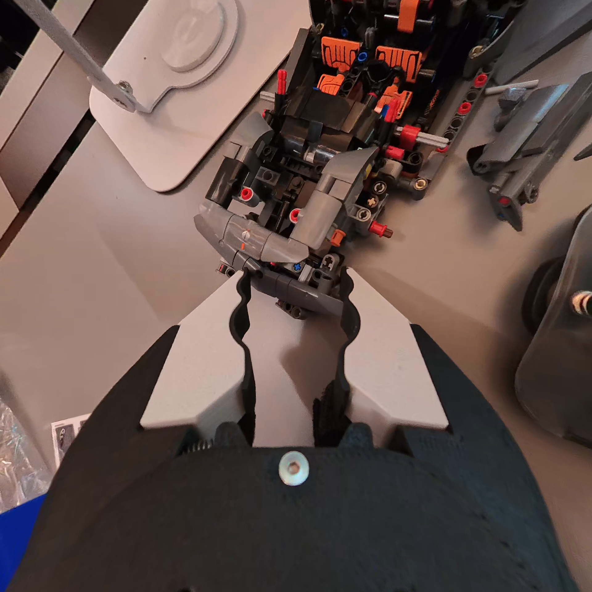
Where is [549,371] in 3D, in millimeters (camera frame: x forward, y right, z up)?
(109, 112, -33)

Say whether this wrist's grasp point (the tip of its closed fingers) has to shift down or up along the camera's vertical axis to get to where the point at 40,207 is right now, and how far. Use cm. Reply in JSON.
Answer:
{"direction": "up", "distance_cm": 7.9}

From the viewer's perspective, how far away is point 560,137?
4.43 inches

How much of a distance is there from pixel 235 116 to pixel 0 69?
249.8cm

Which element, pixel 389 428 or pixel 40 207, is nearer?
pixel 389 428

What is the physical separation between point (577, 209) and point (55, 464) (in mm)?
424

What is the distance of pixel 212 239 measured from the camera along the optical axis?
0.136m

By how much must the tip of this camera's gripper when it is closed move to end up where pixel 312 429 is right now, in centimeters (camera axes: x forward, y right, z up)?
(0.6, 1.1, -10.0)

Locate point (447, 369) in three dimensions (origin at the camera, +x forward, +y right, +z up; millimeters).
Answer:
(74, 45, -22)

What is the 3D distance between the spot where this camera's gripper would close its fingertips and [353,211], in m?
0.047

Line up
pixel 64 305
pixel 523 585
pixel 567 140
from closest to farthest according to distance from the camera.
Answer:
pixel 523 585 < pixel 567 140 < pixel 64 305

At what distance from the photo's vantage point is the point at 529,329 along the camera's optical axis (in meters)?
0.114

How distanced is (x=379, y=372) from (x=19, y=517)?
20.8 cm

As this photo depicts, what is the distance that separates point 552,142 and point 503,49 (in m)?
0.065

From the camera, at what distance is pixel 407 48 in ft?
0.423

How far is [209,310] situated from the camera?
3.87 inches

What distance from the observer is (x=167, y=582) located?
0.037 m

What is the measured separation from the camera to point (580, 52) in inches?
5.11

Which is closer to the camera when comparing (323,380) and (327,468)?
(327,468)

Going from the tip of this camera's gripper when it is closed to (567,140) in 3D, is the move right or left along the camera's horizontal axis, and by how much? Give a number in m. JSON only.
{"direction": "right", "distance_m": 0.127}

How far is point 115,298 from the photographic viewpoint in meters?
0.221

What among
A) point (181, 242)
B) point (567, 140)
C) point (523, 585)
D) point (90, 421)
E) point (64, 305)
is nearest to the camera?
point (523, 585)

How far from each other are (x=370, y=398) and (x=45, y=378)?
12.60 inches

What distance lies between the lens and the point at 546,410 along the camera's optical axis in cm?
11.1

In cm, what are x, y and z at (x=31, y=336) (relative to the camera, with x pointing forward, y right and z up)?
(25.4, -27.0, -4.1)

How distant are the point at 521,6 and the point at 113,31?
13.63 inches

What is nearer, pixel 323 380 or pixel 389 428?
pixel 389 428
